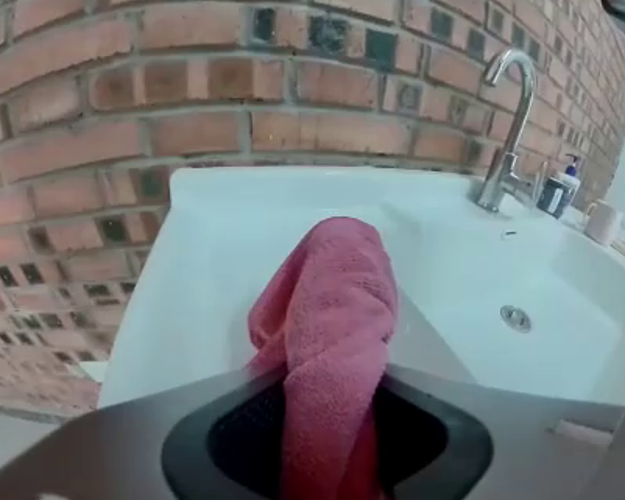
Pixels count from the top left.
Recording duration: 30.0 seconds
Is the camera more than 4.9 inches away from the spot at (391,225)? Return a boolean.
true
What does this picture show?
It shows a pinkish-red cloth held by a gripper over a white sink in front of a brick wall.
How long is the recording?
The recording is 30.0 seconds long.
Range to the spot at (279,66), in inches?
About 9.2 inches from the camera.
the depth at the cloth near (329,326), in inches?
Estimated at 3.5 inches.
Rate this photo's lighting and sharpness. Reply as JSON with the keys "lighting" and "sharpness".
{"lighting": "bright enough to see the scene clearly", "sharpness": "slightly soft"}
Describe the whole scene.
A gripper holds a pinkish-red cloth over a white sink unit. A curved metal faucet stands by the basin on the right, with a few toiletry-like items beside it. Behind the sink is a brick wall with some darker bricks among the reddish ones.
